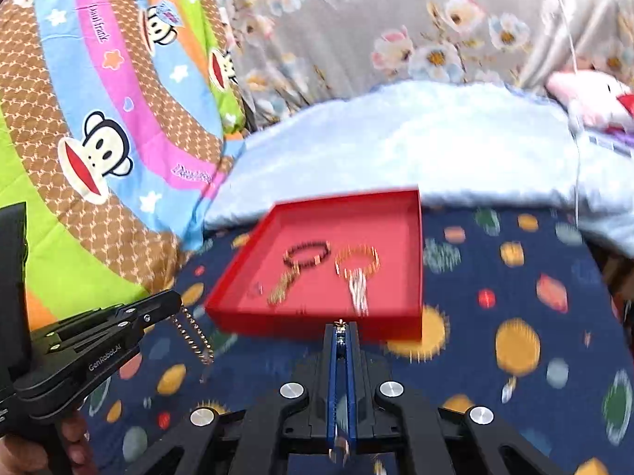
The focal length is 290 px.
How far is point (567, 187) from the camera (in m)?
0.354
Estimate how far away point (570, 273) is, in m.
0.277
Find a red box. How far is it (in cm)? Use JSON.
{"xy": [380, 220], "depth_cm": 44.5}
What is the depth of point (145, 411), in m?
0.253
